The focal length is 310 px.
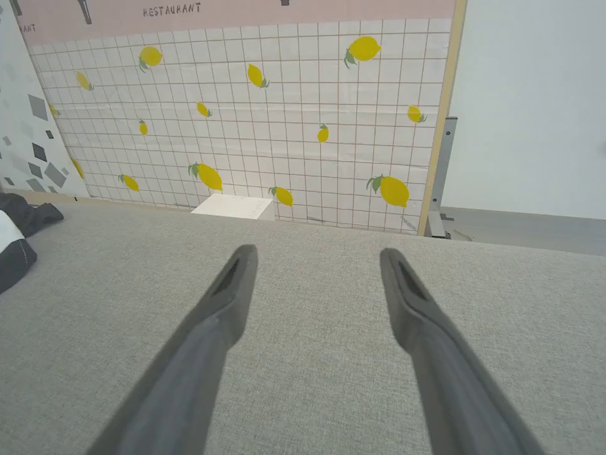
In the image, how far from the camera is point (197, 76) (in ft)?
2.831

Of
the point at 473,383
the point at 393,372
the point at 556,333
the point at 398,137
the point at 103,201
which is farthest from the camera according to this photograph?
the point at 103,201

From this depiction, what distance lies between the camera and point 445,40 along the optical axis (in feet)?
2.176

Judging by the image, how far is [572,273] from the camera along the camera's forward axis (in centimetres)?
32.9

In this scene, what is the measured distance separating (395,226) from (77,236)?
0.767 m

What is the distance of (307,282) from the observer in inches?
12.53

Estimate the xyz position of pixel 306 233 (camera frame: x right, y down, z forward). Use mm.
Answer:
(5, 8, 415)

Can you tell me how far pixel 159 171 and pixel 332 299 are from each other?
97.7 cm

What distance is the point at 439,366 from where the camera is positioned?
6.8 cm

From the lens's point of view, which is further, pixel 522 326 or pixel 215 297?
pixel 522 326

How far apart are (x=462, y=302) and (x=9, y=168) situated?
1754 millimetres

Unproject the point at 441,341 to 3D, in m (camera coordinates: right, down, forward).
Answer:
(0.032, 0.027, 0.072)

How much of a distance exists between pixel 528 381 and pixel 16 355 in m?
0.406

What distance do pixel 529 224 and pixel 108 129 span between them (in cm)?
143.2

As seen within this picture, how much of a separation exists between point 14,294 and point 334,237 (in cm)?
36.1

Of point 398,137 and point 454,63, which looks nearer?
point 454,63

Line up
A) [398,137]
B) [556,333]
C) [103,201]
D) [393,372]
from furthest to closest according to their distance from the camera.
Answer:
[103,201] → [398,137] → [556,333] → [393,372]

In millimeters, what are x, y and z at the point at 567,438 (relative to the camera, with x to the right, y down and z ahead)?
(166, 133, 186)

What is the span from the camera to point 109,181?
3.838 ft

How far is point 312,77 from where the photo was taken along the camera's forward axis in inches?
30.76

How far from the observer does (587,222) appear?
94.8 centimetres

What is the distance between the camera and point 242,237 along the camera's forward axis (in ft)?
1.338

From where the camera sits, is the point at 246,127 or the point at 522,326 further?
the point at 246,127
